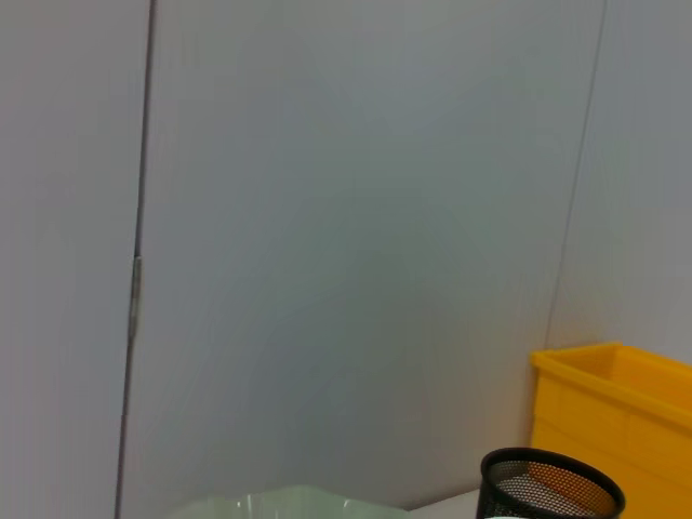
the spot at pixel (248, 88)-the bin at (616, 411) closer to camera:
The spot at pixel (248, 88)
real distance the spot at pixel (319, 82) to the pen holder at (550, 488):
299 millimetres
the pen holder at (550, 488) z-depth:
429 millimetres
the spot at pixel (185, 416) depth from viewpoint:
404 millimetres
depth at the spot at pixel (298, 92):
406 millimetres
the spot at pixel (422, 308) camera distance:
508 millimetres
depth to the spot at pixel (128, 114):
351 millimetres
